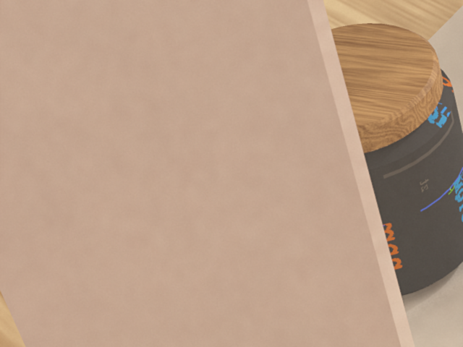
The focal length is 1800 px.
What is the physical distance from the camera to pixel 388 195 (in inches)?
31.03

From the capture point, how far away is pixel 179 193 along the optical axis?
63.0 centimetres

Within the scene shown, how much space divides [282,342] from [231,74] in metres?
0.13

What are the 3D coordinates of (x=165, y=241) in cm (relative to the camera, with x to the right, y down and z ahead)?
(-2.4, 2.5, 65.9)

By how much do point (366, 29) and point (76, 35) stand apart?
9.72 inches

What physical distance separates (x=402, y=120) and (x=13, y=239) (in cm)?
17.4

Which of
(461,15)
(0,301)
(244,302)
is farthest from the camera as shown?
(461,15)

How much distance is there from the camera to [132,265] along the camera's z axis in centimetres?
68.7

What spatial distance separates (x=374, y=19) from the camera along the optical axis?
102.4 centimetres

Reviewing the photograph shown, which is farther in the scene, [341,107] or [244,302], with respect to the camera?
[244,302]

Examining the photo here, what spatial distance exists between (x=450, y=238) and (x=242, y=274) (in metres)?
0.20

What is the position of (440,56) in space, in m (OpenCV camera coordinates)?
(0.112, -0.063, 0.970)

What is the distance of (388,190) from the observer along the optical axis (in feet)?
2.58

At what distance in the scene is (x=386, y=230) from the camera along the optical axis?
80.0 centimetres

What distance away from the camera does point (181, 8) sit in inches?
21.99

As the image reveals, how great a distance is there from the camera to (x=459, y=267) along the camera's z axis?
0.84 metres

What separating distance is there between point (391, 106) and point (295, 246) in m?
0.19

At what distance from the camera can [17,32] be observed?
2.075 ft

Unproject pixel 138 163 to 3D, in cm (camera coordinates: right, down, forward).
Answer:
(-3.3, -0.4, 63.5)

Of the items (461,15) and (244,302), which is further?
(461,15)

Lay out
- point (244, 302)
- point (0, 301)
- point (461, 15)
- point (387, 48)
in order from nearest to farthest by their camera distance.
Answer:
point (244, 302) < point (387, 48) < point (0, 301) < point (461, 15)

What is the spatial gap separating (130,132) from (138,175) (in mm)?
21
